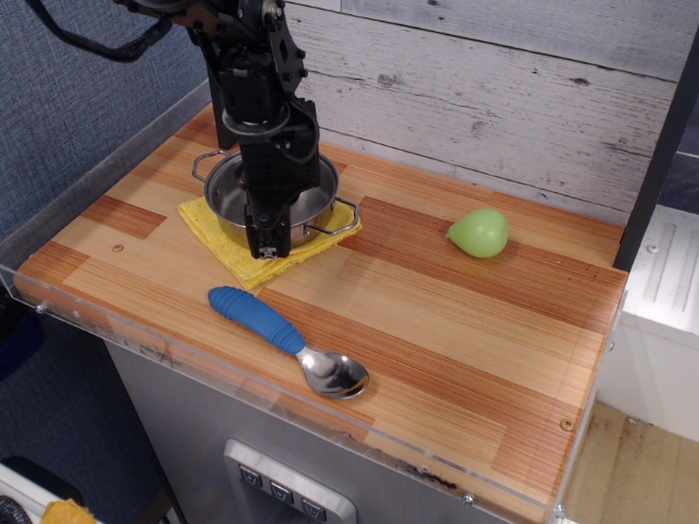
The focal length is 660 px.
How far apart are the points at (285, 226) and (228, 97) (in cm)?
8.9
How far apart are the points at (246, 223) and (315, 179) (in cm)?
5.2
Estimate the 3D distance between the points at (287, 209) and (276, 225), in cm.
1.3
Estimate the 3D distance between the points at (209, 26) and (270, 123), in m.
0.078
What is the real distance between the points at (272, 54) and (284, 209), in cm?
10.6
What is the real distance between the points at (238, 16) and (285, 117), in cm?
8.6
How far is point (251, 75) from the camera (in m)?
0.361
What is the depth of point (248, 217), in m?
0.418
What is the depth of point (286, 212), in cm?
42.2
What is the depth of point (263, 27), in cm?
33.7
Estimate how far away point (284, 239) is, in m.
0.433
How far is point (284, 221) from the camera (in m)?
0.421
